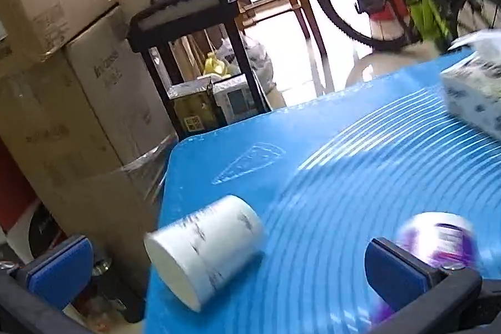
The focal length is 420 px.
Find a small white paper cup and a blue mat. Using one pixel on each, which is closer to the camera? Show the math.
Small white paper cup: at (204, 256), depth ≈ 29.4 cm
Blue mat: at (342, 178), depth ≈ 38.5 cm
Depths: 29.4 < 38.5
Answer: small white paper cup
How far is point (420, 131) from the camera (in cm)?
40.1
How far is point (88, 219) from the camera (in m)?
0.822
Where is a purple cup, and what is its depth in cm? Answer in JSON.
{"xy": [437, 239], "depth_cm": 21.3}
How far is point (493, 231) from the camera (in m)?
0.264
